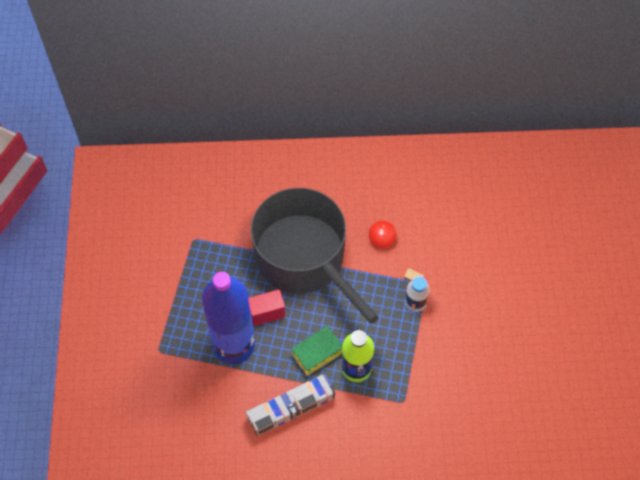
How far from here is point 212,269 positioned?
2.272 m

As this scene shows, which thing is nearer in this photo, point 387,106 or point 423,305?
point 423,305

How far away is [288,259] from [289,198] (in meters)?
0.133

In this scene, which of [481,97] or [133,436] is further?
[481,97]

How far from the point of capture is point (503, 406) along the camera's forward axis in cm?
212.7

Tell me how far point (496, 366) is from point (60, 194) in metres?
1.813

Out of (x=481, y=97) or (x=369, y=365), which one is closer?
(x=369, y=365)

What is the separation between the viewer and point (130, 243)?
7.562 ft

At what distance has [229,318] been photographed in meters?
1.965

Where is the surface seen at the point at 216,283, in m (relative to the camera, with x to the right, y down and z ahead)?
(-0.189, 0.079, 1.911)

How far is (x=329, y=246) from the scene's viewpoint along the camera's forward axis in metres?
2.294

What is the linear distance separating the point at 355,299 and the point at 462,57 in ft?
1.989

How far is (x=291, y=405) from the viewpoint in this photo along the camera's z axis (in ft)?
6.850

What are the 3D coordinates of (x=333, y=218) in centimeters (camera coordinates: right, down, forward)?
(2.9, -4.7, 227.3)

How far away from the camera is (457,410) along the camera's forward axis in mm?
2123

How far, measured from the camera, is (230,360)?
2150mm

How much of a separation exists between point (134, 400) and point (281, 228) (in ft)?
1.616

